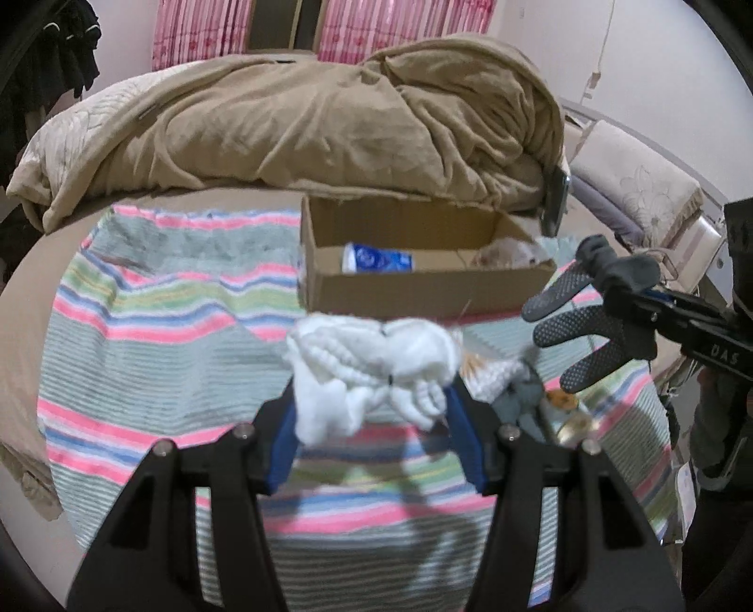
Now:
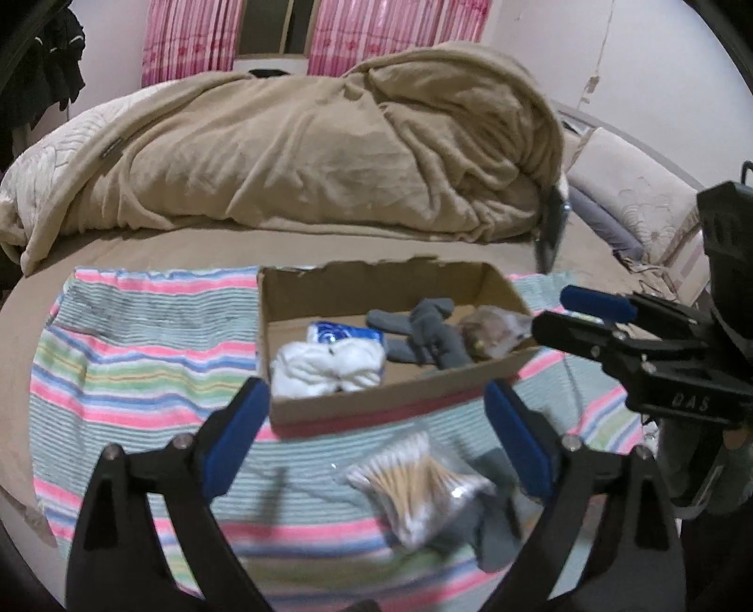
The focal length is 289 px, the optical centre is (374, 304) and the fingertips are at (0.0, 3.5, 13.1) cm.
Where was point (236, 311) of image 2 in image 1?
[273, 242]
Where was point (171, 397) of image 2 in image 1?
[207, 307]
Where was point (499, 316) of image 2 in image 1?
[512, 243]
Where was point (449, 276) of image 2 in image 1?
[467, 214]
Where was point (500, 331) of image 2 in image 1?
[515, 254]
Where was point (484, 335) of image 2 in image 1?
[501, 258]
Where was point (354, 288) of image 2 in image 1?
[385, 222]
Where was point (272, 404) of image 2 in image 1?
[321, 279]
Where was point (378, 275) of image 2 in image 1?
[406, 211]
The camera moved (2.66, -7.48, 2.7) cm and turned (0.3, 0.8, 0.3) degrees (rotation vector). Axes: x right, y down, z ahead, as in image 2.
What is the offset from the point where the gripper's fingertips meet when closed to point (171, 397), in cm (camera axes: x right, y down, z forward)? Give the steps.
Match in image 1: (207, 307)
Lens distortion: too large to triangulate
Depth by eye ≈ 19.1 cm
Right of the camera ≈ -17.2 cm
Down from the camera ≈ 7.9 cm
Offset = (right, down, depth) - fingertips = (-17.2, 7.9, 19.1) - (0.0, 3.5, 13.1) = (-17.2, 4.4, 6.0) cm
Between the fingers? no
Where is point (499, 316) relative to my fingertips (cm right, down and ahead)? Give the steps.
Match in image 1: (512, 243)
Lens distortion: too large to triangulate
Depth by eye ≈ 25.4 cm
Right of the camera ≈ 11.7 cm
Down from the camera ≈ 1.1 cm
Offset = (right, down, depth) - fingertips = (11.7, 1.1, 25.4) - (0.0, 3.5, 13.1) = (11.7, -2.4, 12.3) cm
Between the fingers? no
